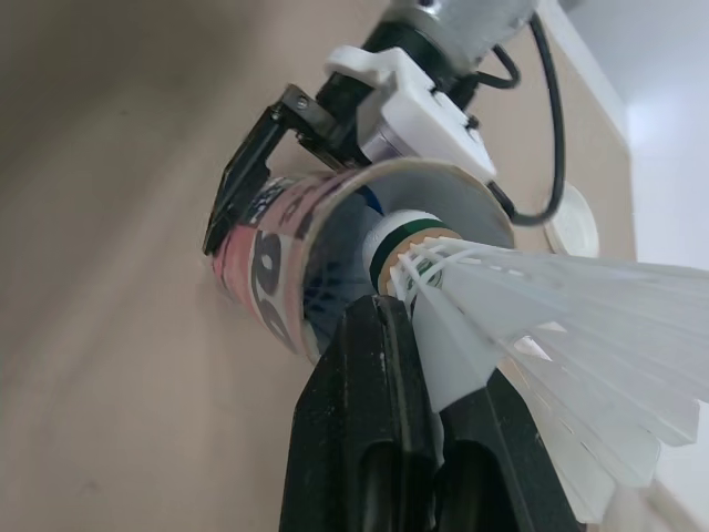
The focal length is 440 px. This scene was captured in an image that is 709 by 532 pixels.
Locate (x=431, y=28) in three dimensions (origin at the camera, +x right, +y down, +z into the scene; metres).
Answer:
(0.033, -0.105, 0.192)

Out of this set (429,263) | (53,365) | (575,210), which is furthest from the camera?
(575,210)

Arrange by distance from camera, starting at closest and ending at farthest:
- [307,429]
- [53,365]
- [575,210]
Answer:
[307,429]
[53,365]
[575,210]

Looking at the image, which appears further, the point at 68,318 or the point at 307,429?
the point at 68,318

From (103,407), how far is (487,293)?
0.176m

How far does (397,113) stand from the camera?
140mm

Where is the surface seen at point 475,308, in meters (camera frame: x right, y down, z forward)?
(0.020, 0.007, 0.073)

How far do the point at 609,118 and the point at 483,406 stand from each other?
32.81 inches

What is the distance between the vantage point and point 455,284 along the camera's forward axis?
79 millimetres

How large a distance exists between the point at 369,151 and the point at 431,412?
0.106m

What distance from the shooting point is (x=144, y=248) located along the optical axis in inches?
8.19

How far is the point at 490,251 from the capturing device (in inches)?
3.27

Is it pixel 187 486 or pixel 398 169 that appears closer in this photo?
pixel 398 169

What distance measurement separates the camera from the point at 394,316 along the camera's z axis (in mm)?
75

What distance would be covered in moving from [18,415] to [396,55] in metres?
0.196

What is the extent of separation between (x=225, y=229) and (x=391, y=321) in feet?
0.467

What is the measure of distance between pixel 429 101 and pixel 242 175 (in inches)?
3.50

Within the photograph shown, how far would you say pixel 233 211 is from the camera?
7.62 inches

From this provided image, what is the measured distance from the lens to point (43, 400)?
16.9 cm

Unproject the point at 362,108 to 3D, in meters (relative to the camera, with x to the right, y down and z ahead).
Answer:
(0.002, -0.058, 0.161)

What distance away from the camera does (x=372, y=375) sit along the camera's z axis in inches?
2.53

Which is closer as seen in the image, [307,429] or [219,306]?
[307,429]

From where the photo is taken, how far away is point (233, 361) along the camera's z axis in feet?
0.727
